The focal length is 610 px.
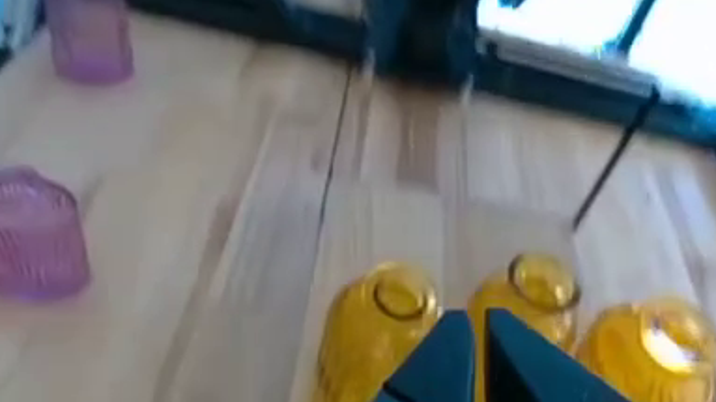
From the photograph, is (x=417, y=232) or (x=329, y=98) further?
(x=329, y=98)

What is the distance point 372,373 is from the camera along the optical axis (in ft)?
0.90

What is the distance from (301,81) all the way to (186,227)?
9.07 inches

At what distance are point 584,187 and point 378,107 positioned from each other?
0.22 metres

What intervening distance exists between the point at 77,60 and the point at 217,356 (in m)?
0.30

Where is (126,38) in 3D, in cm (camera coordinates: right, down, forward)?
(-20.1, -14.2, 56.4)

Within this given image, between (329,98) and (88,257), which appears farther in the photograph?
(329,98)

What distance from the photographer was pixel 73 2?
20.55 inches

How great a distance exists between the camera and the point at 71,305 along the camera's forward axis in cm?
40.1

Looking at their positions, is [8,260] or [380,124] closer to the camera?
[8,260]

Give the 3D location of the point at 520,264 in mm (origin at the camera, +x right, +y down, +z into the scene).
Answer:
(78, 31, 285)

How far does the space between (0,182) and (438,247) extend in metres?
0.27

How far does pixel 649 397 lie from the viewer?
277 millimetres

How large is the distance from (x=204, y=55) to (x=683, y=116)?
55.5 centimetres

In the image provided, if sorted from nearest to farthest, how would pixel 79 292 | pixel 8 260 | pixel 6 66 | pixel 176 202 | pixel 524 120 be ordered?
1. pixel 8 260
2. pixel 79 292
3. pixel 176 202
4. pixel 6 66
5. pixel 524 120

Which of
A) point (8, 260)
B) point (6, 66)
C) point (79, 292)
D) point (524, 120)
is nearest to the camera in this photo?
point (8, 260)

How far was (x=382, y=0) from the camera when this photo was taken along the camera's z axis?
2.158ft

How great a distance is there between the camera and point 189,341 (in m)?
0.40

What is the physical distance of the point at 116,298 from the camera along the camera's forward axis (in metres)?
0.41

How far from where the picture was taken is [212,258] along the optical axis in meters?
0.45

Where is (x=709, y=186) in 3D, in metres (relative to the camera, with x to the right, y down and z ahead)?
(0.391, -0.017, 0.641)

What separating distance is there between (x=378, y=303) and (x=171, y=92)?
1.268 ft

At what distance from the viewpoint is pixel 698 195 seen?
24.50 inches
